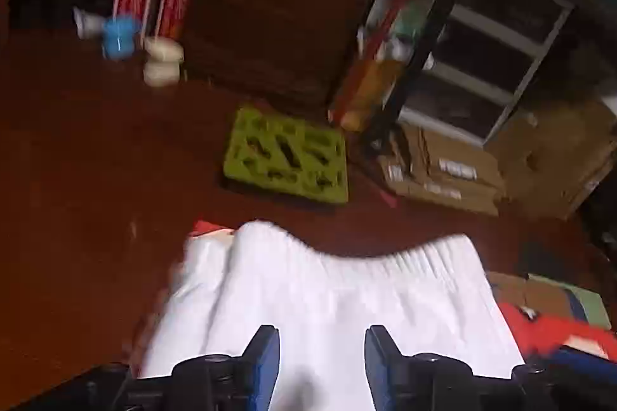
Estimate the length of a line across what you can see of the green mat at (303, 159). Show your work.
Physical span ~ 30.4 cm
Endpoints: (227, 140), (347, 171)
Span in the image = sqrt((347 - 227)**2 + (171 - 140)**2) = 124 px
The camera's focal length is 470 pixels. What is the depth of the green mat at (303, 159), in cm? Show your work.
Distance = focal length * physical span / span in the image = 470 * 30.4 / 124 = 115.2 cm
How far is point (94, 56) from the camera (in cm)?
129.0
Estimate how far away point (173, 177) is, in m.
1.050
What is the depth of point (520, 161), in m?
1.469
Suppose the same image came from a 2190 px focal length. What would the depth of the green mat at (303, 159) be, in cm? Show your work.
Distance = focal length * physical span / span in the image = 2190 * 30.4 / 124 = 536.9 cm
